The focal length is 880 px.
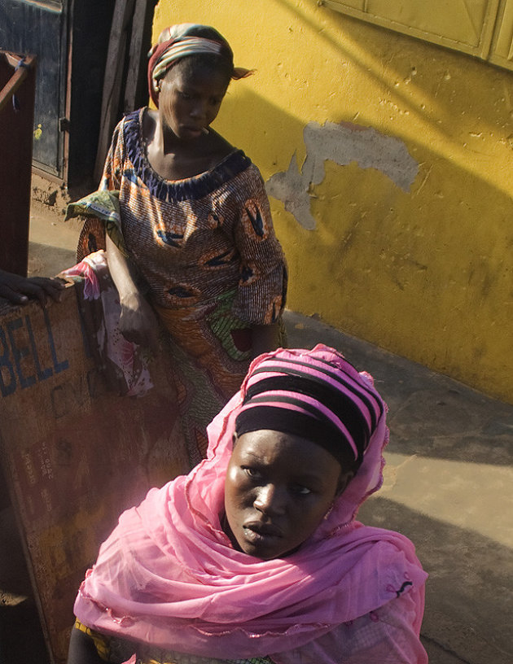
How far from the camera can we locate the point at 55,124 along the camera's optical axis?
7418 millimetres

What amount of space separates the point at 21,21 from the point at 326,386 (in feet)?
21.3

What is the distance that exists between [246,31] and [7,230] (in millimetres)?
2082

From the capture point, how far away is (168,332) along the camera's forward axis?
338 cm

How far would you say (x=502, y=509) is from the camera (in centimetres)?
426

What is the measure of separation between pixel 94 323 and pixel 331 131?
105 inches

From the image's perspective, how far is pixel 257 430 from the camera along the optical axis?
6.14 feet

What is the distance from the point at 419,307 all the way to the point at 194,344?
235 cm

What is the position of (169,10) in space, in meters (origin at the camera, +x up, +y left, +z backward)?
(2.18, 0.59, -5.94)

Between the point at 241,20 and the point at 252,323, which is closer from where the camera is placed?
the point at 252,323

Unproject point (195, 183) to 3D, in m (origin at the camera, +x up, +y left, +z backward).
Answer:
(0.51, 0.21, -3.00)

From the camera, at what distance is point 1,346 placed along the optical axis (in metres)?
2.93

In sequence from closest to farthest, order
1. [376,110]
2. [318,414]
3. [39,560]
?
1. [318,414]
2. [39,560]
3. [376,110]

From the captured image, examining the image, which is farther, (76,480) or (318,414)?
(76,480)

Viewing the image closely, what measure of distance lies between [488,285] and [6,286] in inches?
115

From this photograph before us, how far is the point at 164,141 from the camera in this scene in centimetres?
309

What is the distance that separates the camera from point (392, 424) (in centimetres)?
488

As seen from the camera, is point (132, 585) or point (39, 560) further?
point (39, 560)

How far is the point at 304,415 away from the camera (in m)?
1.83

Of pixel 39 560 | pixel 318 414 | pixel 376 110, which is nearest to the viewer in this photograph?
pixel 318 414

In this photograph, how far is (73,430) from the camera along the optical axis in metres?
3.23

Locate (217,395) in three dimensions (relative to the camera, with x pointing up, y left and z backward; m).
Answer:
(-0.24, 0.15, -3.39)

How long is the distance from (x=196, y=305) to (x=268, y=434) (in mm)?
1406
